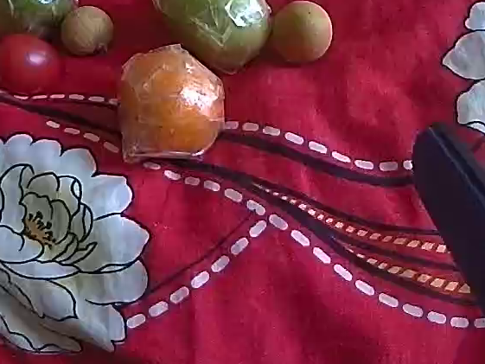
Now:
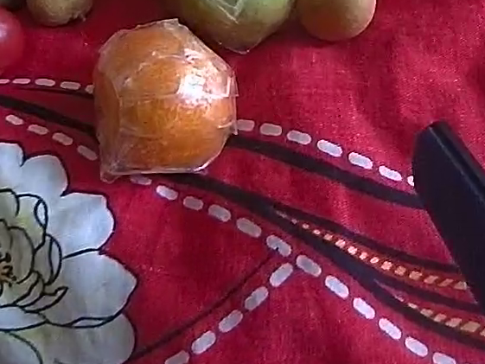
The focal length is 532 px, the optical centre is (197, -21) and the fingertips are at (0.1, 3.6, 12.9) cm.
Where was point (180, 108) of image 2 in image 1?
[183, 105]
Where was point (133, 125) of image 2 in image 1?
[148, 117]
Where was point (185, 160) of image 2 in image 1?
[187, 144]
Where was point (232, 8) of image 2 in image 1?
[221, 37]
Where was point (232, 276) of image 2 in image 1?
[221, 230]
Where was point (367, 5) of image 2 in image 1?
[324, 35]
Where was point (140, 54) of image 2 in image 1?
[153, 67]
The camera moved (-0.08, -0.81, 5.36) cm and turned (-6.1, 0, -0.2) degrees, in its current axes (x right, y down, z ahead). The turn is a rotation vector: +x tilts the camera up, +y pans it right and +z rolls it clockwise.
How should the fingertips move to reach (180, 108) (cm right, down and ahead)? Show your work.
Match in image 1: (183, 105)
Lens distortion: small
Corrected for the turn = (183, 105) rotated by (6.1, 0, 0.2) degrees = (183, 46)
Disparity in y = 46 - 108 = -62 px
Pixels from centre = 46 - (-21) = 67 px
Depth = (focal length · move down - pixels from centre · move ahead) / disparity = (532 · (-0.81) - 67 · 5.36) / (-62) = (-430.92 - 359.12) / (-62) = -790.04 / (-62) = 12.7 cm
Right of the camera = (x - centre x) · depth / focal length = (180 - 197) · 12.7 / 532 = -0.4 cm
Down from the camera = (y - centre y) · depth / focal length = (108 - (-21)) · 12.7 / 532 = 3.1 cm
From the fingertips = (right, down, depth) - fingertips = (-0.4, 3.1, 12.7) - (0.1, 3.6, 12.9) = (-0.5, -0.5, -0.2) cm
Would closing now pinch that exact spot? yes
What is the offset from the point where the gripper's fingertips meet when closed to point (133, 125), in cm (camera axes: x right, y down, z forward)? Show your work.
Match in image 1: (148, 117)
Lens distortion: small
Corrected for the turn = (148, 117) rotated by (6.1, 0, 0.2) degrees = (149, 58)
Disparity in y = 58 - 125 = -67 px
Pixels from centre = 58 - (-21) = 79 px
Depth = (focal length · move down - pixels from centre · move ahead) / disparity = (532 · (-0.81) - 79 · 5.36) / (-67) = (-430.92 - 423.44) / (-67) = -854.36 / (-67) = 12.8 cm
Right of the camera = (x - centre x) · depth / focal length = (133 - 197) · 12.8 / 532 = -1.5 cm
Down from the camera = (y - centre y) · depth / focal length = (125 - (-21)) · 12.8 / 532 = 3.5 cm
From the fingertips = (right, down, depth) - fingertips = (-1.5, 3.5, 12.8) - (0.1, 3.6, 12.9) = (-1.6, -0.1, -0.1) cm
Would closing now pinch that exact spot? yes
